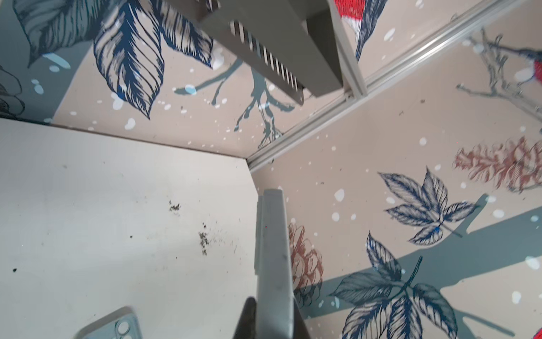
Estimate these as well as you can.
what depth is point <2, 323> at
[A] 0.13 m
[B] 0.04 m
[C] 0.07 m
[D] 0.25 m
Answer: D
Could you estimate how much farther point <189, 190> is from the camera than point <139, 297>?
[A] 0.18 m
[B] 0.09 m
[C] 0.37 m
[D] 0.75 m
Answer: A
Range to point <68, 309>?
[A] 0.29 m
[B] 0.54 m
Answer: A
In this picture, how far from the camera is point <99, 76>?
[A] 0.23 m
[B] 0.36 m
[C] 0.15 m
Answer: B
